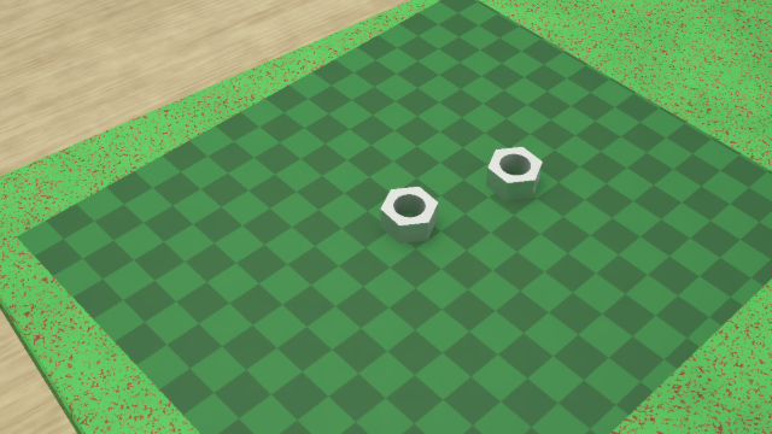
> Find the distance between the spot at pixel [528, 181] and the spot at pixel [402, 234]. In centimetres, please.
11.1 centimetres
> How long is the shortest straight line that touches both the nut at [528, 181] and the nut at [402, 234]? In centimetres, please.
5.6 centimetres
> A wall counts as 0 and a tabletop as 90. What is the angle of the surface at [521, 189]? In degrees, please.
0°
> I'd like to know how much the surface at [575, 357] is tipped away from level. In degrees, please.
0°
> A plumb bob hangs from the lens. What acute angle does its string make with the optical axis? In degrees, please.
43°
